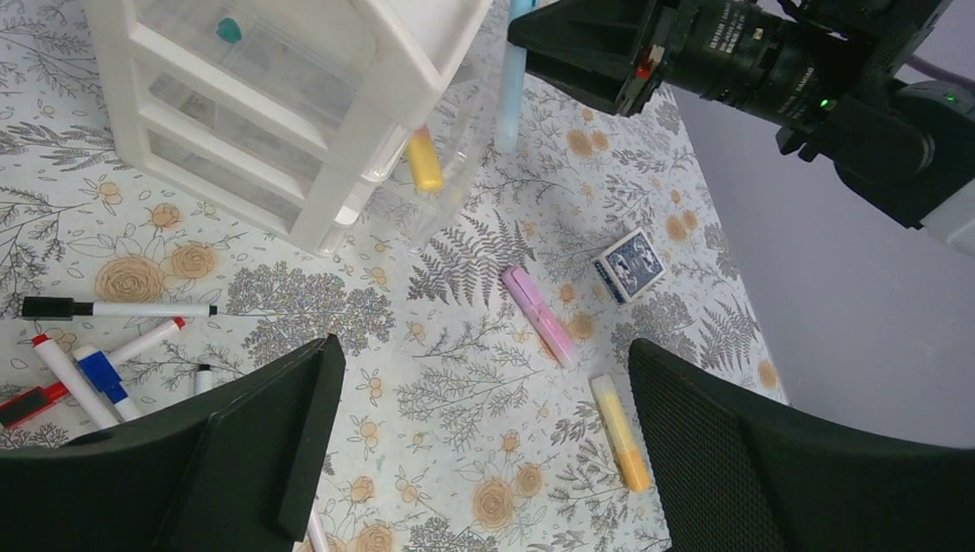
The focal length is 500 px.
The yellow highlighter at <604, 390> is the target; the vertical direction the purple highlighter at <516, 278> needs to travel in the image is down.
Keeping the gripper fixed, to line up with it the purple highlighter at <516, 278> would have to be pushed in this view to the left.
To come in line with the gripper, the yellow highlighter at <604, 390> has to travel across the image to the left.
